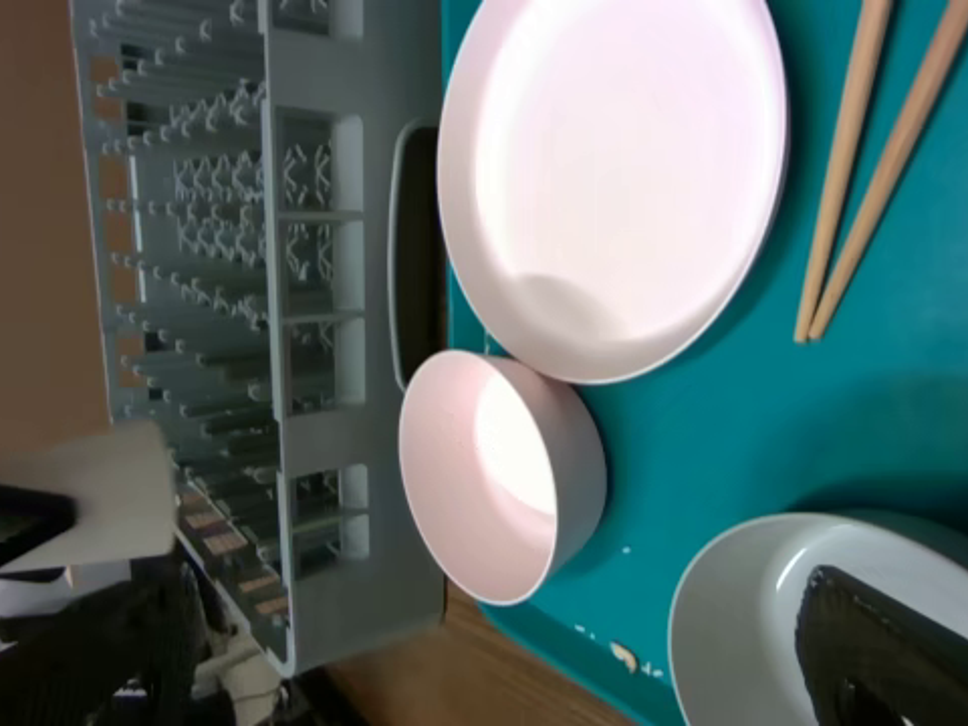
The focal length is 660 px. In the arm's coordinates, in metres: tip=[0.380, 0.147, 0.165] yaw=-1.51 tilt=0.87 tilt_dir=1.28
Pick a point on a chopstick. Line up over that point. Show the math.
Chopstick: at (952, 29)
Spot straight below the gripper: (893, 414)
Offset right in the image ≈ 0.007 m
Offset up in the image ≈ 0.111 m
Image right, in the arm's axes = (cos(yaw), sin(yaw)) = (cos(-1.51), sin(-1.51)) = (0.061, -0.998)
Image up, in the arm's axes = (-sin(yaw), cos(yaw)) = (0.998, 0.061)
Move = offset right · image right + offset up · image up = 0.007 · (0.061, -0.998) + 0.111 · (0.998, 0.061) = (0.111, 0.000) m
Goal = tip + move = (0.380, 0.147) + (0.111, 0.000) = (0.491, 0.147) m
Distance to move = √(0.111² + 0.000²) = 0.111 m
Lined up before the move (within 0.02 m)? 0.111 ≥ 0.02, so no
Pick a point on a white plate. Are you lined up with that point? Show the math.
White plate: at (616, 124)
Spot straight below the gripper: (893, 414)
Offset right in the image ≈ -0.116 m
Offset up in the image ≈ 0.103 m
Image right, in the arm's axes = (cos(yaw), sin(yaw)) = (cos(-1.51), sin(-1.51)) = (0.061, -0.998)
Image up, in the arm's axes = (-sin(yaw), cos(yaw)) = (0.998, 0.061)
Move = offset right · image right + offset up · image up = -0.116 · (0.061, -0.998) + 0.103 · (0.998, 0.061) = (0.096, 0.122) m
Goal = tip + move = (0.380, 0.147) + (0.096, 0.122) = (0.476, 0.269) m
Distance to move = √(0.096² + 0.122²) = 0.155 m
Lined up (within 0.02 m)? 0.155 ≥ 0.02, so no
